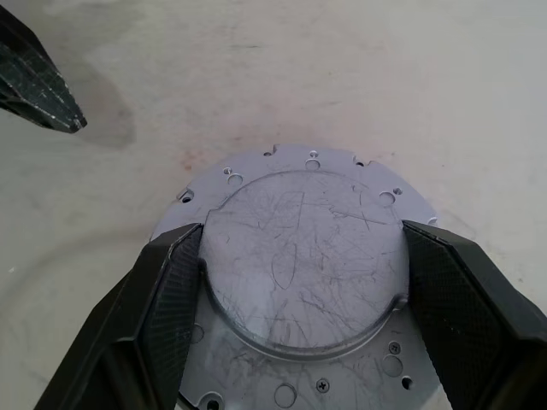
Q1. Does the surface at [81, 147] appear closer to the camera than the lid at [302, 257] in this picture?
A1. No.

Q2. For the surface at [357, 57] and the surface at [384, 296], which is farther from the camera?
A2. The surface at [357, 57].

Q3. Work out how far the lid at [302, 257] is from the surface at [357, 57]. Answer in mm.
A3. Approx. 171 millimetres.

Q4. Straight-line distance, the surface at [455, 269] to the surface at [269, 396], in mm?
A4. Approx. 51 millimetres.

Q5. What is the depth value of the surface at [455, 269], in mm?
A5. Approx. 70 millimetres.

